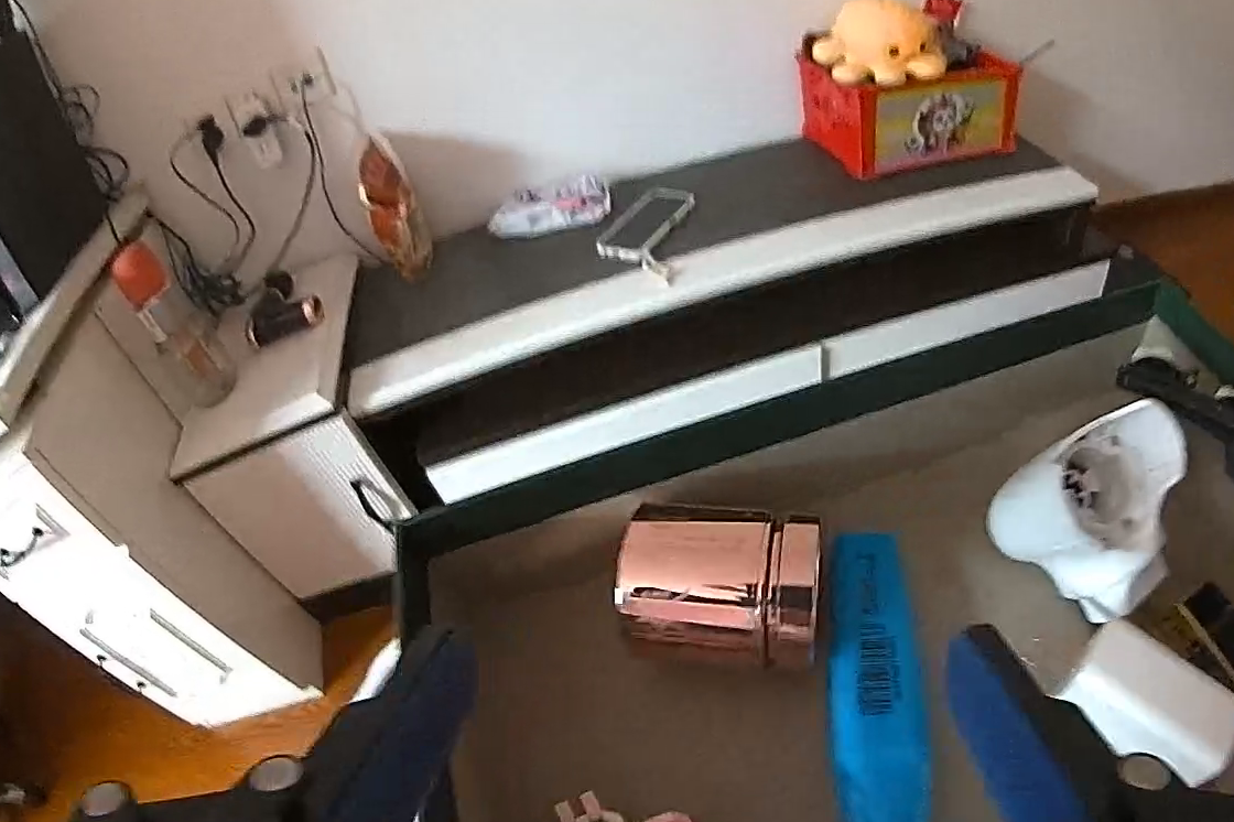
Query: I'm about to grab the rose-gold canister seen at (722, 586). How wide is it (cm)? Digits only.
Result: 5.2
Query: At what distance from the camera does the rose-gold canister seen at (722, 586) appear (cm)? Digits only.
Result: 17.1
